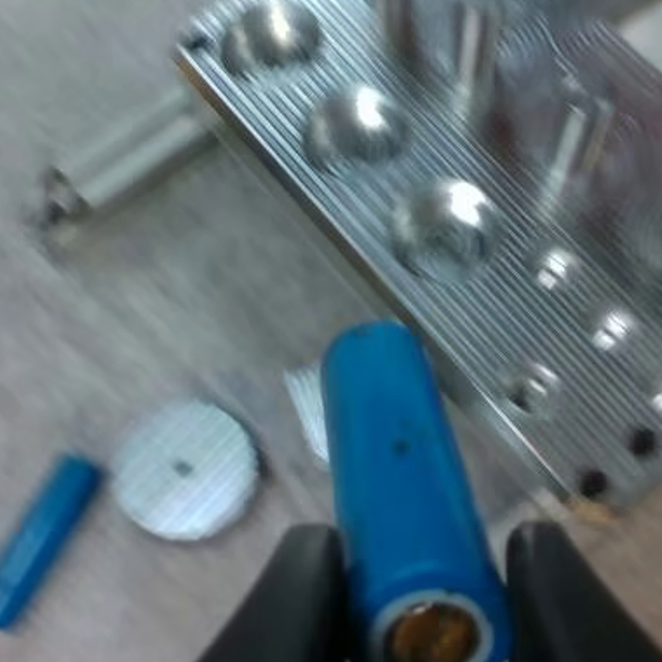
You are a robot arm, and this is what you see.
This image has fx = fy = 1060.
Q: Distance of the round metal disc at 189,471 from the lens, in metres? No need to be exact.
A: 0.38 meters from the camera.
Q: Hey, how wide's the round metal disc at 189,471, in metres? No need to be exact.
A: Approximately 0.05 meters.
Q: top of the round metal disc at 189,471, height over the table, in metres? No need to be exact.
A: It reaches 0.03 meters.
